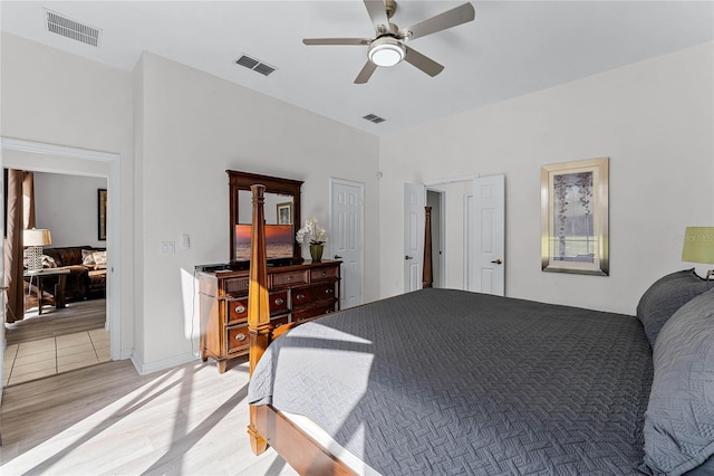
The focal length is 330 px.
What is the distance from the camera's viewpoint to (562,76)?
136 inches

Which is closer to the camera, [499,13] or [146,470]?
[146,470]

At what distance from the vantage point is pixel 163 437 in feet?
6.68

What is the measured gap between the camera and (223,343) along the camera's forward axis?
2943mm

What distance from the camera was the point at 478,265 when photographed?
14.1ft

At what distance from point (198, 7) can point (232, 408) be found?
9.74ft

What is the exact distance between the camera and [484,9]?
2422 mm

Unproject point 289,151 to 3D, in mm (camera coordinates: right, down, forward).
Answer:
(-870, -1114, 4188)

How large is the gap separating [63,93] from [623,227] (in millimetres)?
5446

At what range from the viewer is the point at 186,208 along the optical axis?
3250mm

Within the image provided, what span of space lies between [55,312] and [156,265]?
3.50 meters

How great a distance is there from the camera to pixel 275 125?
4.03 metres

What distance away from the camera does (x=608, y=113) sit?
336cm

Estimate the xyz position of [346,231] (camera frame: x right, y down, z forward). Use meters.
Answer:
(-0.16, -0.09, 4.92)

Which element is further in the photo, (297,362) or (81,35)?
(81,35)

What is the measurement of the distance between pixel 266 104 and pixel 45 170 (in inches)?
100

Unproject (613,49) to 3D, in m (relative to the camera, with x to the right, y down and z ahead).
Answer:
(2.32, -1.71, 2.95)

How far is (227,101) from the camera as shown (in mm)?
3555

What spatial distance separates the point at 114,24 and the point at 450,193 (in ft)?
17.0

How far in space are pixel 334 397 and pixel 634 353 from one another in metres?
1.27

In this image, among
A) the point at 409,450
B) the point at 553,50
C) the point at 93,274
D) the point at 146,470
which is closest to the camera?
the point at 409,450

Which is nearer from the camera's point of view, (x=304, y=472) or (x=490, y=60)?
(x=304, y=472)

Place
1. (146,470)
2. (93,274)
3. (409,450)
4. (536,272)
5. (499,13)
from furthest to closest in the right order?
(93,274), (536,272), (499,13), (146,470), (409,450)
